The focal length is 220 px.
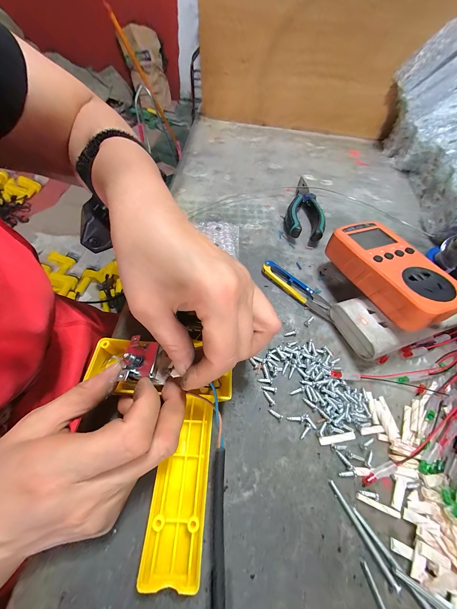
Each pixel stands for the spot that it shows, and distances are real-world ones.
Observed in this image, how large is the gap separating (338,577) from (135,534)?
5.40 inches

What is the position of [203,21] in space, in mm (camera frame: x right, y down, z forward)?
(-43, -492, 374)

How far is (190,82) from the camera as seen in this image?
80.29 inches

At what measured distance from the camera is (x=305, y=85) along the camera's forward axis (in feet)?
1.393

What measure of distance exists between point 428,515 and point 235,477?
0.140m

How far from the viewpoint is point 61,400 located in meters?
0.141

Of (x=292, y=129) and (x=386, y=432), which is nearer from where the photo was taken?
(x=386, y=432)

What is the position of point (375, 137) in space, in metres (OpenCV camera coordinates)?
(0.343, -0.391, 0.503)

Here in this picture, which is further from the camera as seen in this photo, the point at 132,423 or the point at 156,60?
the point at 156,60

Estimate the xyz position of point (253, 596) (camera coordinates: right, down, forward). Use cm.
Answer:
(1.6, 18.3, 13.5)

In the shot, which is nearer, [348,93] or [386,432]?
[386,432]

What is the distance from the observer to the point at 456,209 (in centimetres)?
29.7

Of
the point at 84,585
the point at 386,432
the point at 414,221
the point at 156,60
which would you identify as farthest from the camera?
the point at 156,60

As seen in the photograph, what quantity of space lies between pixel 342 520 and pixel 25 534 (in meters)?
0.194

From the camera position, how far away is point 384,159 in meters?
0.448

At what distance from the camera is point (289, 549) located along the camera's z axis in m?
0.147

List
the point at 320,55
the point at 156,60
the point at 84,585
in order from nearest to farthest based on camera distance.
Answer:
the point at 84,585 < the point at 320,55 < the point at 156,60

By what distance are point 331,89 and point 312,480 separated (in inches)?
25.79

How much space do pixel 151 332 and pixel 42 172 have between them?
0.232m

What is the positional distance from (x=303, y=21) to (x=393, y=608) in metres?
0.682

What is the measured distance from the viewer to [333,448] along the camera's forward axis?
0.176 metres

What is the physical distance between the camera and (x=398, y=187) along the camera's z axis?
0.397 m

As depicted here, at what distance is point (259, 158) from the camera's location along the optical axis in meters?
0.411
